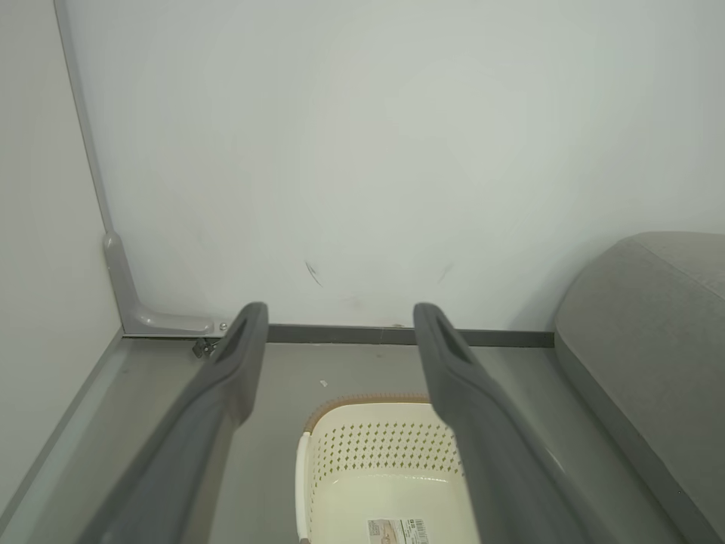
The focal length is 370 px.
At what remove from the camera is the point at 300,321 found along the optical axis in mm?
743

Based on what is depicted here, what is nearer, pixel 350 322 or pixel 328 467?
pixel 328 467

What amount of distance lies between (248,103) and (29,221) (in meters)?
0.304

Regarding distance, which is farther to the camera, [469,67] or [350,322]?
[350,322]

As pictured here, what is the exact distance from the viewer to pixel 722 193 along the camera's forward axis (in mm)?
673

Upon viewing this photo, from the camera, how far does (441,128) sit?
1.835 ft

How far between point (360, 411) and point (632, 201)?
0.601 metres

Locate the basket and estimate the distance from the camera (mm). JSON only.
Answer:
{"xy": [378, 452], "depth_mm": 532}

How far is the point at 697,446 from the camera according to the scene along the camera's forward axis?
1.523ft

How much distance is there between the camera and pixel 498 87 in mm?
535

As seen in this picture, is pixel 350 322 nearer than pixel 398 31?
No

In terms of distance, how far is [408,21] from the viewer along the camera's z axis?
18.71 inches

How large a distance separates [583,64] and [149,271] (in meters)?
0.761

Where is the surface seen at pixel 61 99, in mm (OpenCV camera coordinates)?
(-371, -213, 423)

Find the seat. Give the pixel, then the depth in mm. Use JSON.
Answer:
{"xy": [711, 339], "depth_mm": 463}

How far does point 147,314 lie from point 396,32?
23.38 inches

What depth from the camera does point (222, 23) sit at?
0.449 metres

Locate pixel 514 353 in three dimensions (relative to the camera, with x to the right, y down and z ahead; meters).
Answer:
(0.331, 0.179, 0.822)

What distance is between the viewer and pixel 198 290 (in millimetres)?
668
